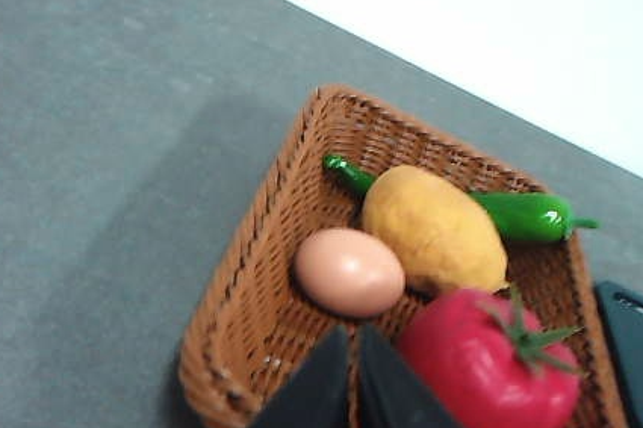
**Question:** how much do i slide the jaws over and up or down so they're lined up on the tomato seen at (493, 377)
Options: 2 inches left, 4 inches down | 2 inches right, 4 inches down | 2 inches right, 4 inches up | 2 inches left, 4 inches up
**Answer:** 2 inches right, 4 inches down

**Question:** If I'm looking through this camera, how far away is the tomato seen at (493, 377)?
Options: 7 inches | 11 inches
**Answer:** 11 inches

